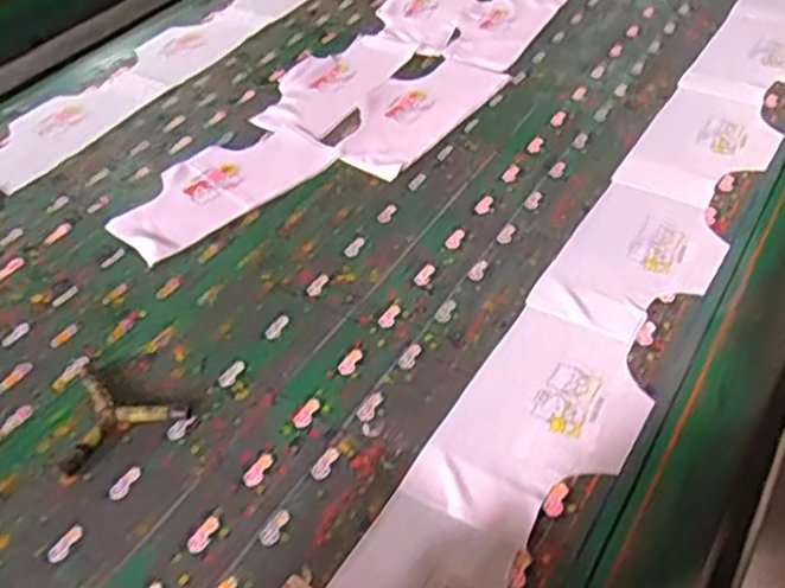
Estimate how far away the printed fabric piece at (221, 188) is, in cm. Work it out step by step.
Endpoints: (121, 241), (309, 135)
Physical span ≈ 29.5 cm
Span in pixels = sqrt((309 - 121)^2 + (241 - 135)^2) = 216 px
Focal length ≈ 760 px
Distance from the camera = focal length * physical span / span in pixels = 760 * 29.5 / 216 = 103.8 cm
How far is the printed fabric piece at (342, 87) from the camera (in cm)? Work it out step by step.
Endpoints: (250, 120), (413, 46)
Physical span ≈ 28.7 cm
Span in pixels = sqrt((413 - 250)^2 + (120 - 46)^2) = 179 px
Distance from the camera = focal length * physical span / span in pixels = 760 * 28.7 / 179 = 121.9 cm
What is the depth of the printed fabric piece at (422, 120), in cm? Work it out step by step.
Endpoints: (347, 163), (467, 63)
Physical span ≈ 23.4 cm
Span in pixels = sqrt((467 - 347)^2 + (163 - 63)^2) = 156 px
Distance from the camera = focal length * physical span / span in pixels = 760 * 23.4 / 156 = 114.0 cm
